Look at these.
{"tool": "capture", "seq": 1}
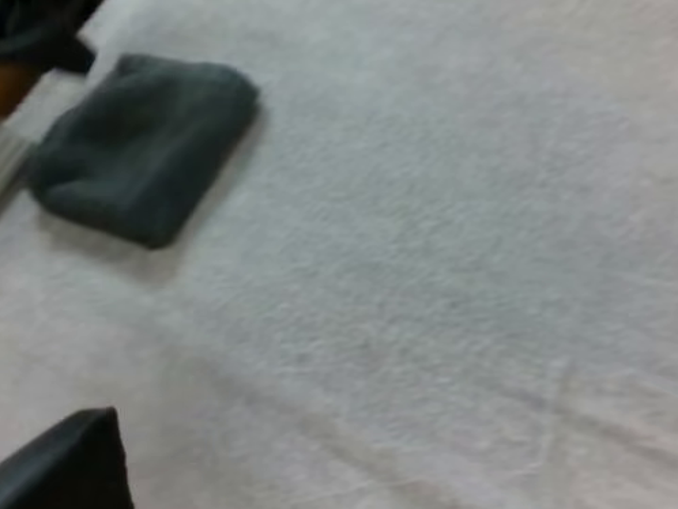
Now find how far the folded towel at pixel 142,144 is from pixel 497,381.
about 313 mm
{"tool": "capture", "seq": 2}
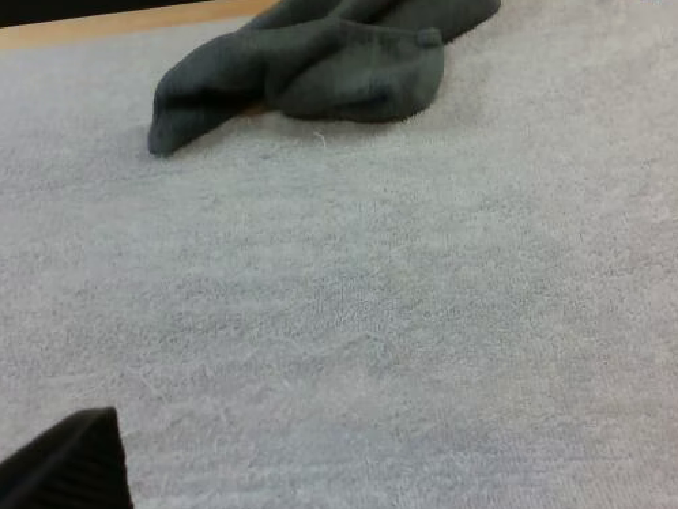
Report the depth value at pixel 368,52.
about 558 mm
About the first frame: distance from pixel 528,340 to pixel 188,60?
about 393 mm
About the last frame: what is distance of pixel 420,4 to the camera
about 597 mm
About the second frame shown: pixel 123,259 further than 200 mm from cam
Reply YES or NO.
YES
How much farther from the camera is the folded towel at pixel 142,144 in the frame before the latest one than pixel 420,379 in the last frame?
204 mm
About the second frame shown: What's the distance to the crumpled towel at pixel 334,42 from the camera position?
about 555 mm
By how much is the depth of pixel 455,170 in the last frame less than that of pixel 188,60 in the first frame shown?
187 mm
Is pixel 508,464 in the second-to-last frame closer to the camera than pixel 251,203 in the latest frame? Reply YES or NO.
YES
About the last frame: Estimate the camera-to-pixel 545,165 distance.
about 484 mm
